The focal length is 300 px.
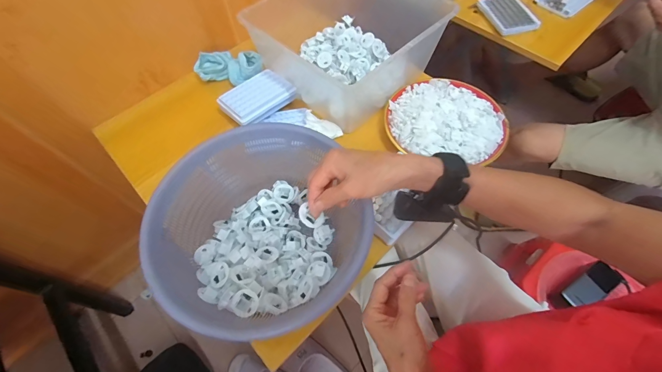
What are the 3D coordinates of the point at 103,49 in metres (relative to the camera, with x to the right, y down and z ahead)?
(-0.418, -0.251, 0.553)

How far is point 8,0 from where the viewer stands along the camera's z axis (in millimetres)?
434

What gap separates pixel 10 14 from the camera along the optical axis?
1.461 feet

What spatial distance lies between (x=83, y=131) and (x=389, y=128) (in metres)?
0.620

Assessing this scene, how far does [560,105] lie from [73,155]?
5.427ft

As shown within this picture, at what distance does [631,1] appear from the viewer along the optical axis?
0.940 m

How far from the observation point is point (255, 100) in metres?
0.576

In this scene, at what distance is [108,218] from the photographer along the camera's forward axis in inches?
30.46

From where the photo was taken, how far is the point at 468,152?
52.2 centimetres

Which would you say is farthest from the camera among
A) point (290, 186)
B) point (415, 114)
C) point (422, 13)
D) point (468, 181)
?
point (422, 13)

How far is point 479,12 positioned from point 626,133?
442 millimetres

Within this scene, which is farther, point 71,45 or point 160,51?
point 160,51

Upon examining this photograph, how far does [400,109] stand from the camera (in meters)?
0.566

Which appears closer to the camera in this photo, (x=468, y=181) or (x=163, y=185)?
(x=468, y=181)

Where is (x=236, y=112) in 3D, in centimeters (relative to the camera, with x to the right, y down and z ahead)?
(-17.5, -13.6, 56.1)

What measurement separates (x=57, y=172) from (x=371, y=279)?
682 millimetres

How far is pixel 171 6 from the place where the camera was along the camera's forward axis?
1.913 feet

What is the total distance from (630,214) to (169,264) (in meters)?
0.498

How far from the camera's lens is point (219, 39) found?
27.11 inches

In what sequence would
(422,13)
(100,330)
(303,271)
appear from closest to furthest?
1. (303,271)
2. (422,13)
3. (100,330)

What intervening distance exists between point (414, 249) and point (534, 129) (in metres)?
0.494

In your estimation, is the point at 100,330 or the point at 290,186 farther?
the point at 100,330

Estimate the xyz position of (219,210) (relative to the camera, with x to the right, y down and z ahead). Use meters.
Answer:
(-0.179, 0.040, 0.486)
